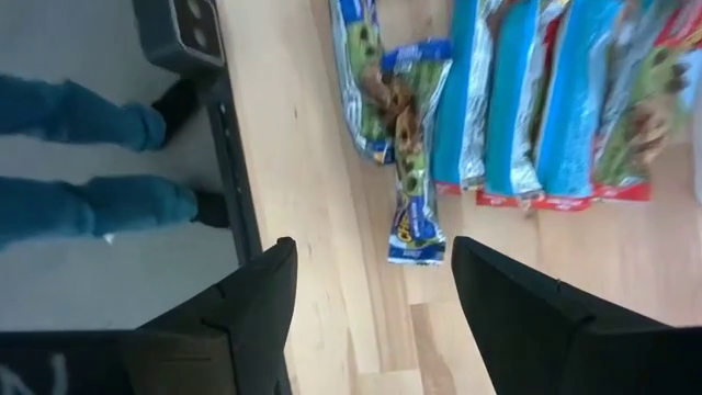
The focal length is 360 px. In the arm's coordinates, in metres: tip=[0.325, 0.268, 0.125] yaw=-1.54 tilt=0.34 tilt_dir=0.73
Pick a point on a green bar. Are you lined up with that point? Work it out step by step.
Green bar: at (411, 165)
Going straight down, the gripper lands at: (407, 209)
Gap right in the image ≈ 0.002 m
Gap up in the image ≈ 0.026 m
Image right, in the arm's axes = (cos(yaw), sin(yaw)) = (cos(-1.54), sin(-1.54)) = (0.031, -1.000)
Image up, in the arm's axes = (-sin(yaw), cos(yaw)) = (1.000, 0.031)
Move = gap right · image right + gap up · image up = 0.002 · (0.031, -1.000) + 0.026 · (1.000, 0.031) = (0.026, -0.001) m
New position = tip + move = (0.325, 0.268) + (0.026, -0.001) = (0.351, 0.267) m
Distance to move = √(0.026² + (-0.001)²) = 0.026 m
Lined up (within 0.02 m)? 0.026 ≥ 0.02, so no
